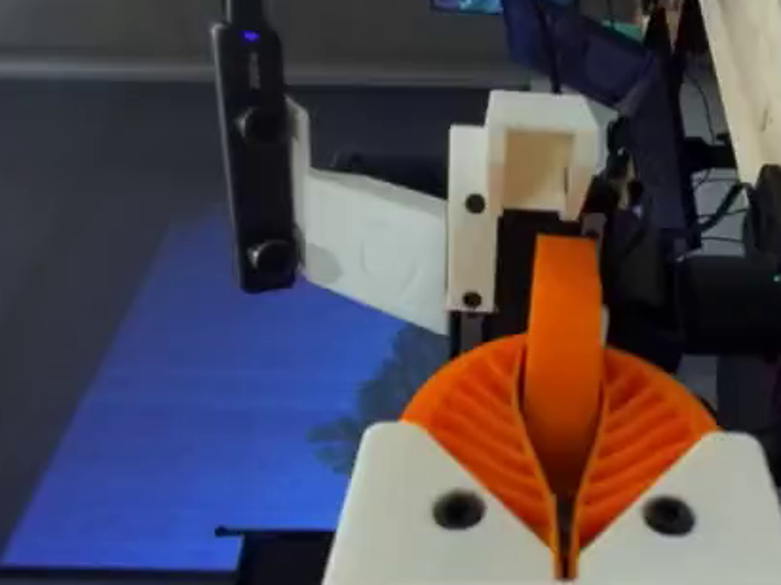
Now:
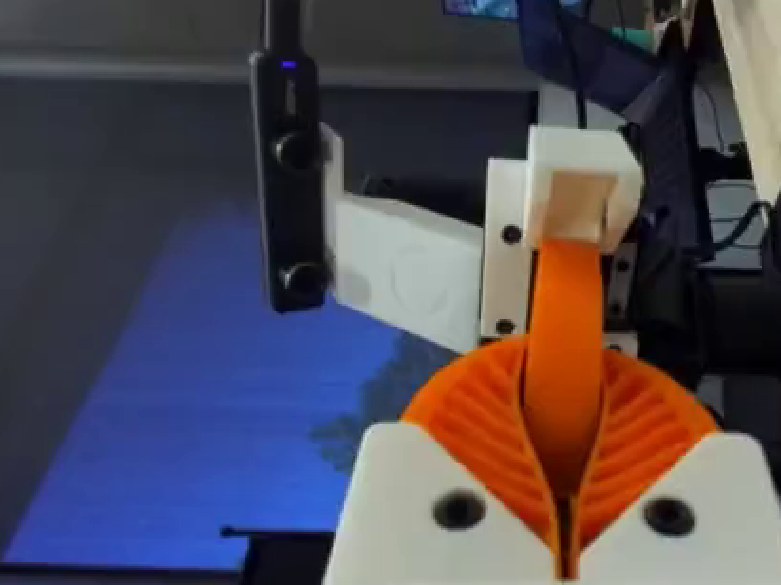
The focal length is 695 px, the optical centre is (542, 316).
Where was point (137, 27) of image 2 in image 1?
[126, 27]
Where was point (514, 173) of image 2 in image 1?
[474, 140]
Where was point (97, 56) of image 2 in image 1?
[87, 57]
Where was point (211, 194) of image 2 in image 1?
[203, 194]
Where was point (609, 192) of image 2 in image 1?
[568, 156]
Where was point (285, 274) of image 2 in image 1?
[253, 252]
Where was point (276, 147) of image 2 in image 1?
[240, 121]
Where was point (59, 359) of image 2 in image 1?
[53, 362]
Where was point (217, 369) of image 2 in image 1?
[211, 369]
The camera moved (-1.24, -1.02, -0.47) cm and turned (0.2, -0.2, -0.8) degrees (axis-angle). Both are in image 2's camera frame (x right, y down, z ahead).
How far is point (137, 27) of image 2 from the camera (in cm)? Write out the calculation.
Same point in image 1: (126, 27)
Lens distortion: small
With the camera's turn undone = (126, 27) rotated by (-0.2, 0.2, 0.8) degrees = (134, 25)
Disparity in x = 134 - 137 = -3 px, too small to triangulate
Estimated depth ≈ 331.9 cm
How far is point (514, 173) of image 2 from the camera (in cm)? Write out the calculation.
Same point in image 1: (474, 140)
Lens distortion: small
With the camera's turn undone = (474, 140) rotated by (-0.2, 0.2, 0.8) degrees = (479, 142)
Disparity in x = 479 - 514 = -35 px
Pixels from centre = 479 - 542 = -63 px
Depth = (focal length × move right - pixels from centre × move ahead) / disparity = (695 × (-1.24) - (-63) × (-0.47)) / (-35) = (-861.8 - 29.61) / (-35) = -891.41 / (-35) = 25.5 cm
